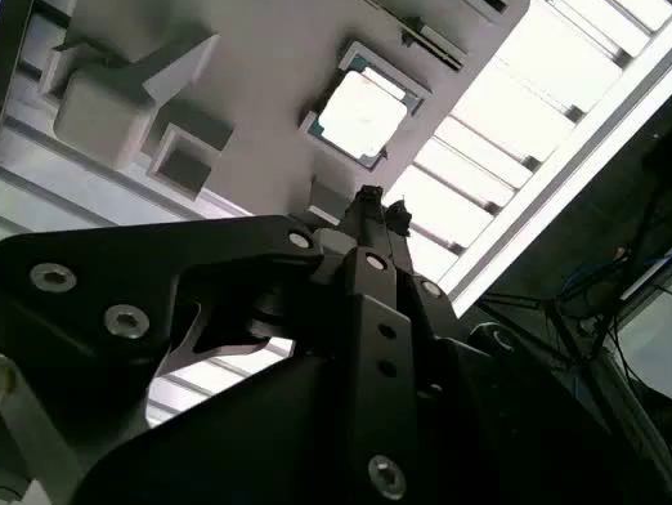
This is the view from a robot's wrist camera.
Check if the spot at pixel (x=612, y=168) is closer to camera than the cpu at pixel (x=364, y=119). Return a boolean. false
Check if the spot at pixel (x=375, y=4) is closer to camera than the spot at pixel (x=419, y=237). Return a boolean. true
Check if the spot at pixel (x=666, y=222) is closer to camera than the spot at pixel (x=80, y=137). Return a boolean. false
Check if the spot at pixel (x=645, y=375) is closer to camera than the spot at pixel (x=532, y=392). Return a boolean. false
